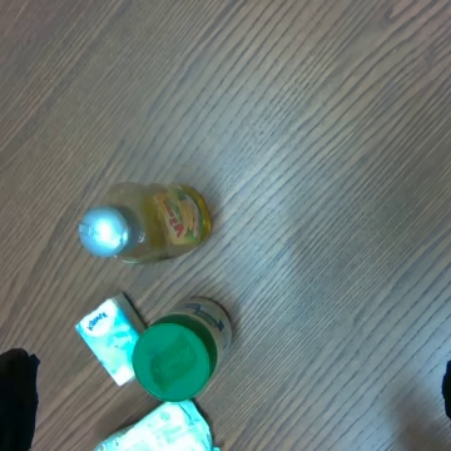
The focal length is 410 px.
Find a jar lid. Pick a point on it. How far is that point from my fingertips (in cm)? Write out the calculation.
Where the fingertips would meet: pixel (249, 372), depth: about 9.5 cm
Jar lid: pixel (172, 362), depth: about 32.5 cm
Ahead = object depth - fingertip depth = 32.5 - 9.5 = 23.0 cm
Right of the fingertips: about -6.3 cm
Down from the fingertips: about 7.6 cm
Total distance = sqrt(ahead^2 + right^2 + down^2) = sqrt(23.0^2 + (-6.3)^2 + 7.6^2) = 25.0 cm
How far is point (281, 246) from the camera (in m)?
0.387
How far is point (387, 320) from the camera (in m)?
0.376
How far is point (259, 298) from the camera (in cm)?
39.4
